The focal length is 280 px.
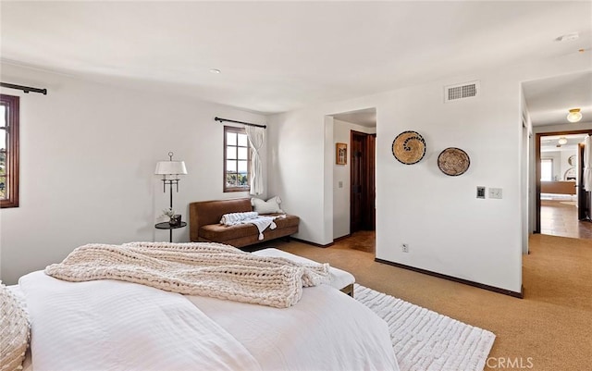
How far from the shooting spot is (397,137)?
3.86 meters

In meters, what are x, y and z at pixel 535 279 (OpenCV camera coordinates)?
(2.89, 1.14, 3.41)

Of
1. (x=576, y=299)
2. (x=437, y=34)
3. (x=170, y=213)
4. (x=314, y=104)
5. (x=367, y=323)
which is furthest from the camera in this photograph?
(x=314, y=104)

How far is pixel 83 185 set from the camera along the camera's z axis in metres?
3.50

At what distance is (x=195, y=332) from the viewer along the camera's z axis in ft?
3.62

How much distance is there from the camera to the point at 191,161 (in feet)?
14.8

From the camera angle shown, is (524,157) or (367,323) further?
(524,157)

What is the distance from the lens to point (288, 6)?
6.32 ft

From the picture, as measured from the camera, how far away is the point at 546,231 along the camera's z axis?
5.98m

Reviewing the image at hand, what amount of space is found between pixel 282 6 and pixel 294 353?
6.74 feet

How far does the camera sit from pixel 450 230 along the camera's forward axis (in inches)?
137

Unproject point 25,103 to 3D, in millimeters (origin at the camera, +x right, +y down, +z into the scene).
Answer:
(-2955, -899, 3088)

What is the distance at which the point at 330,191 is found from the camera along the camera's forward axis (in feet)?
16.4

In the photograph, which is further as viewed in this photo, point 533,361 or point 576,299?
point 576,299

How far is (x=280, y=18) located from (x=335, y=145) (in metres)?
3.30

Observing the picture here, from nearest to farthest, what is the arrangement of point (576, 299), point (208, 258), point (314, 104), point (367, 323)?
point (367, 323)
point (208, 258)
point (576, 299)
point (314, 104)

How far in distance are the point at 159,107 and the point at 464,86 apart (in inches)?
160

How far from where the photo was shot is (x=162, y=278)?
1.49 metres

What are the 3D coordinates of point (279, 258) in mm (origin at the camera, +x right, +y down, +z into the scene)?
(-104, 468, 1811)

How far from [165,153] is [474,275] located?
441cm

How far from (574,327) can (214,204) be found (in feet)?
14.5

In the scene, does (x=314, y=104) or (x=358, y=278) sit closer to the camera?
(x=358, y=278)

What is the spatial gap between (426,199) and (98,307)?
3.52 m
